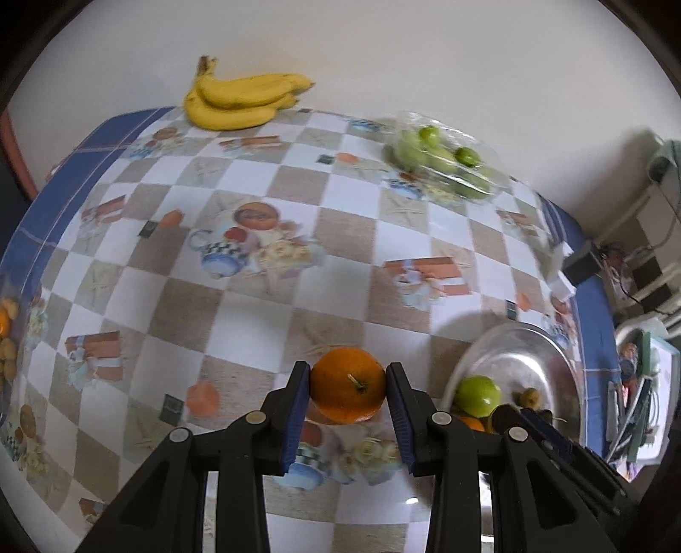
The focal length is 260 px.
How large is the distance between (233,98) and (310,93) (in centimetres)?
14.9

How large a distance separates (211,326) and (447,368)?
22.4 centimetres

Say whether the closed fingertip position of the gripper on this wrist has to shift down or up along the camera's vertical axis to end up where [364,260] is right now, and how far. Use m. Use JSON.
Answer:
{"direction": "up", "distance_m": 0.075}

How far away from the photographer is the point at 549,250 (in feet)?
1.175

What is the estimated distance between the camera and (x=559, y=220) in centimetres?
40.0

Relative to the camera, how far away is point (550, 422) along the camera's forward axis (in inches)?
8.15

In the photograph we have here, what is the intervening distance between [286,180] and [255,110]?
166 millimetres

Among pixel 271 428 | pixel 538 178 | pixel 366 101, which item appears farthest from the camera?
pixel 538 178

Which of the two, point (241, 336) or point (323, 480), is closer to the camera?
point (323, 480)

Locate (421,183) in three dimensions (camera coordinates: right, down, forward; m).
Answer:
(0.110, -0.169, 0.342)

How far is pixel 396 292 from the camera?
257mm

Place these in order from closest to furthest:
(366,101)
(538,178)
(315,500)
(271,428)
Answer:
(271,428) → (315,500) → (366,101) → (538,178)

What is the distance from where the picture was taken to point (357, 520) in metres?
0.162

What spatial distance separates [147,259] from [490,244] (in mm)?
429

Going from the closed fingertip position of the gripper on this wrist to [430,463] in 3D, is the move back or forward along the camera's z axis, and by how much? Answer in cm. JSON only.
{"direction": "back", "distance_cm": 7.0}

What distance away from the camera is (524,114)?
1.005 feet

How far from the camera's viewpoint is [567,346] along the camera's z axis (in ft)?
0.916

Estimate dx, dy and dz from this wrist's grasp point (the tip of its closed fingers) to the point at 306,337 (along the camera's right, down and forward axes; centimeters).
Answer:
(-3.3, -0.2, 9.3)

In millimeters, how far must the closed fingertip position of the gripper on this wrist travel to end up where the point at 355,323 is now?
108

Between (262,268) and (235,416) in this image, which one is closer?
(235,416)

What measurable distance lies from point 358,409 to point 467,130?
0.508 m

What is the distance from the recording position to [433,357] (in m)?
0.237

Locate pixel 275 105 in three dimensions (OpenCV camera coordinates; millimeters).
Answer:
(-116, -322, 335)

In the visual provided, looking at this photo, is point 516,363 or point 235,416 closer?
point 235,416

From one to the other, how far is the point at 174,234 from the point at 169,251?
2.3cm

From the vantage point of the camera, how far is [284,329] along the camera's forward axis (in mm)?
223

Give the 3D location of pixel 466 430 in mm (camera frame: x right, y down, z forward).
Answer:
(37, 40, 66)
